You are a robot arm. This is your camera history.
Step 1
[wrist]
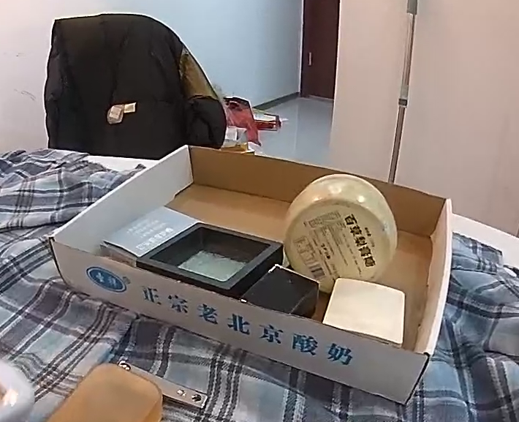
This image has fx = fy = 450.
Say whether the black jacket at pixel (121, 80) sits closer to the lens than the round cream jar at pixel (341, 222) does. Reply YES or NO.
NO
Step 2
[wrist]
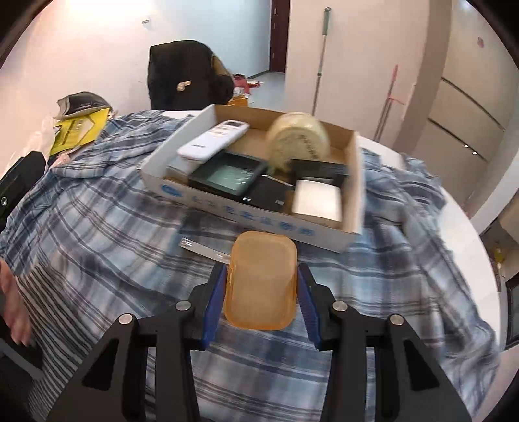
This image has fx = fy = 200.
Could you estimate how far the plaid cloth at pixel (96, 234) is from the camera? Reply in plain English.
The plaid cloth at pixel (96, 234) has a depth from the camera of 187 mm.
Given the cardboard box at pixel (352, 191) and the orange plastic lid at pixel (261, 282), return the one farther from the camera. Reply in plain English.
Comparing the orange plastic lid at pixel (261, 282) and the cardboard box at pixel (352, 191), the more distant object is the cardboard box.
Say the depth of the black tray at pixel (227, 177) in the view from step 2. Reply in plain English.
The camera sees the black tray at pixel (227, 177) in the view from step 2 at a depth of 207 mm.
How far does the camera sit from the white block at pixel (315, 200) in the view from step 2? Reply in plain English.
The camera sees the white block at pixel (315, 200) in the view from step 2 at a depth of 197 mm.
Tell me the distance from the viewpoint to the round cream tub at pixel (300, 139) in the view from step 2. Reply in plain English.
The distance from the camera to the round cream tub at pixel (300, 139) in the view from step 2 is 203 mm.
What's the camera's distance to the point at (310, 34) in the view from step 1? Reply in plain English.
The point at (310, 34) in the view from step 1 sits 4184 mm from the camera.
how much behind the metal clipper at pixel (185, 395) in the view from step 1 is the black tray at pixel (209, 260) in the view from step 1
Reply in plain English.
Behind the metal clipper at pixel (185, 395) in the view from step 1, at a greater camera distance, sits the black tray at pixel (209, 260) in the view from step 1, by 80 mm.
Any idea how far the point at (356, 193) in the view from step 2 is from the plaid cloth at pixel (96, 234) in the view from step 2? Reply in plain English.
The estimated distance from the plaid cloth at pixel (96, 234) in the view from step 2 to the point at (356, 193) in the view from step 2 is 304 mm.
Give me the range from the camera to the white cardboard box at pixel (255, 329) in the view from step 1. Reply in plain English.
Seen from the camera, the white cardboard box at pixel (255, 329) in the view from step 1 lies at a depth of 229 mm.
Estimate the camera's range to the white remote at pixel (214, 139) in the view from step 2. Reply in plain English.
Measured from the camera, the white remote at pixel (214, 139) in the view from step 2 is 229 mm away.
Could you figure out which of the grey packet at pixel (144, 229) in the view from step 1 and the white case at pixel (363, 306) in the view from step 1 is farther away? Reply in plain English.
Out of the grey packet at pixel (144, 229) in the view from step 1 and the white case at pixel (363, 306) in the view from step 1, the one further from the camera is the grey packet.
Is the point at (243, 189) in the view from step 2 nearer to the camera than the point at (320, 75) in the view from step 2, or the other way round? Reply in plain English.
Of the point at (320, 75) in the view from step 2 and the point at (243, 189) in the view from step 2, the camera is closer to the point at (243, 189) in the view from step 2.
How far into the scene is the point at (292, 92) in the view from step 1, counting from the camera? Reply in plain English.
The scene depth at the point at (292, 92) in the view from step 1 is 4367 mm.
